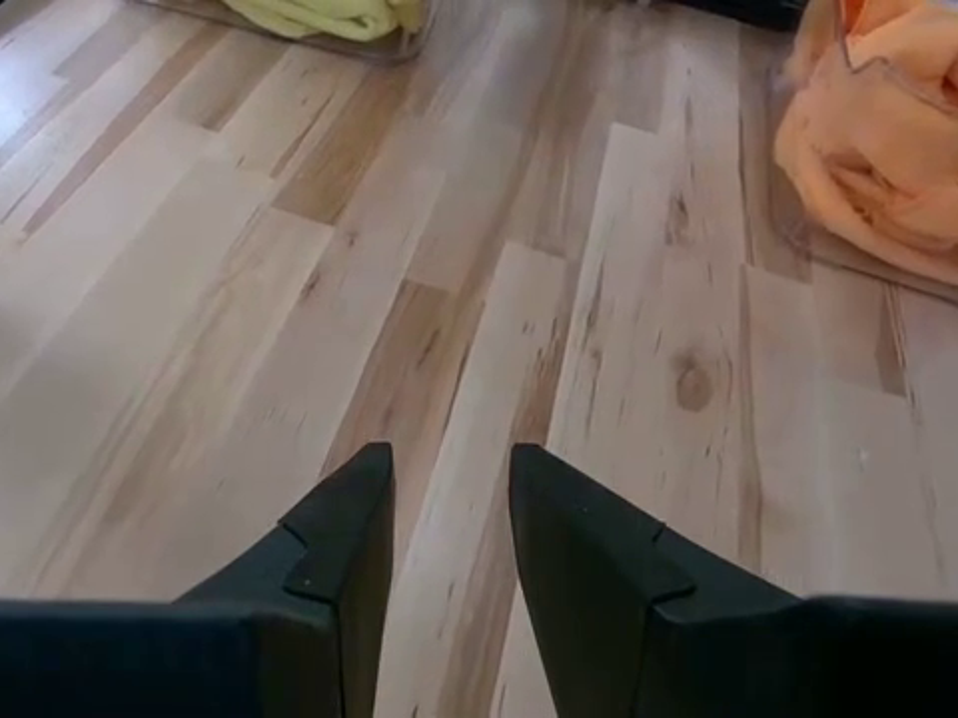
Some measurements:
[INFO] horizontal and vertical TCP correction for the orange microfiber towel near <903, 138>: 9.9 inches to the right, 2.1 inches up
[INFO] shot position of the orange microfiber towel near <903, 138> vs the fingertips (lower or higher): higher
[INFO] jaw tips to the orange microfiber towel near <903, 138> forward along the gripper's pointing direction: 10.2 inches
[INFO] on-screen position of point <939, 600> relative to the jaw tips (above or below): below
